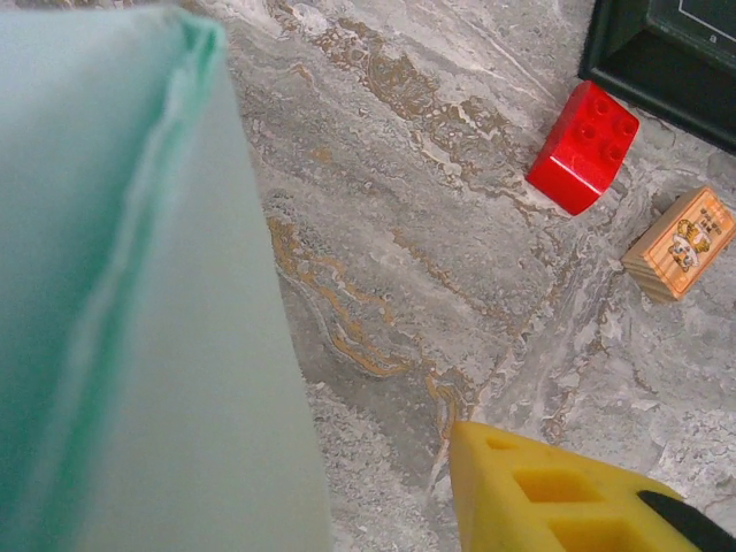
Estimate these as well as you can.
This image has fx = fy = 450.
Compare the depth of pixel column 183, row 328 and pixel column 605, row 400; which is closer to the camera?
pixel column 183, row 328
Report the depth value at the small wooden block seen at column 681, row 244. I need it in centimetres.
21.8 centimeters
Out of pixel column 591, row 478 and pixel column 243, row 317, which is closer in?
pixel column 591, row 478
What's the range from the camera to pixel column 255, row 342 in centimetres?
17.6 centimeters
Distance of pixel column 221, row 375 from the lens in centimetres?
16.8 centimeters
